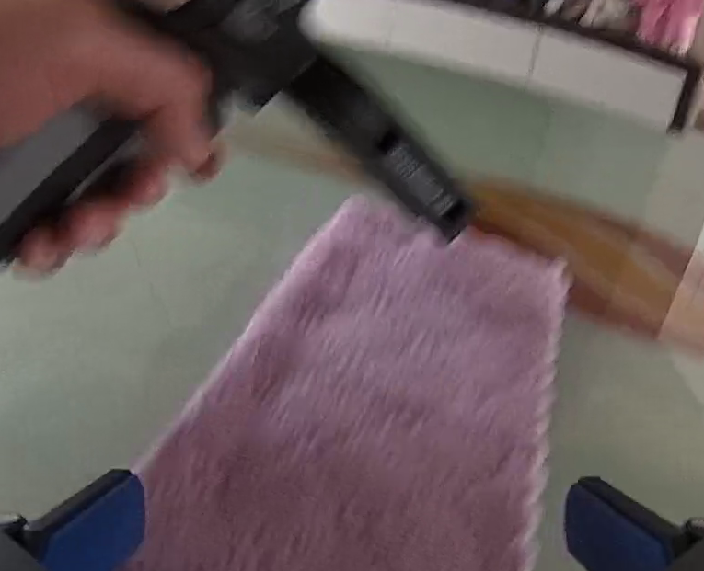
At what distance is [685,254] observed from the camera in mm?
339

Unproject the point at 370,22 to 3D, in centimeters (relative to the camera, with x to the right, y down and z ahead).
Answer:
(4.6, -67.6, 166.6)

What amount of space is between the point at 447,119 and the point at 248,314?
0.926ft

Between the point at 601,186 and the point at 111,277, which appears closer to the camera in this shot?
the point at 111,277

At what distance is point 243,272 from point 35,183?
4.43 inches

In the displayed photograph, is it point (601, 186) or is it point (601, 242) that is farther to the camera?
point (601, 186)

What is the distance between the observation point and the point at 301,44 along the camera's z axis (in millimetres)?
156

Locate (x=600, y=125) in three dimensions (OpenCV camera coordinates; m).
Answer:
(0.204, -0.134, 0.528)

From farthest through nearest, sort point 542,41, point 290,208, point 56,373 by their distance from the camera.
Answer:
point 542,41, point 290,208, point 56,373

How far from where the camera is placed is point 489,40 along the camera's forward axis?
1.583 metres

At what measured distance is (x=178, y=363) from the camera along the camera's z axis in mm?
204

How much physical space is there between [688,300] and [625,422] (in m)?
0.112

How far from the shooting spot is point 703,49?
64.23 inches

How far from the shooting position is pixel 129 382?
0.636 feet

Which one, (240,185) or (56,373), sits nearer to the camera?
(56,373)

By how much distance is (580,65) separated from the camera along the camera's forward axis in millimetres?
1526

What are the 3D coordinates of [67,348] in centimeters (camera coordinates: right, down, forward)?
(-9.1, 1.9, 20.4)

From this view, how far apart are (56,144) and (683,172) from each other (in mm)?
451

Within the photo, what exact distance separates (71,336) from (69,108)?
9.1 cm

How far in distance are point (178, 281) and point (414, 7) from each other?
155.2 centimetres

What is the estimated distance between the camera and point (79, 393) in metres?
0.187

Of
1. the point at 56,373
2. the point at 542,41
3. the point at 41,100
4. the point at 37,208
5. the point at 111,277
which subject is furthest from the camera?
the point at 542,41

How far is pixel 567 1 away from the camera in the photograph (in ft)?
5.457
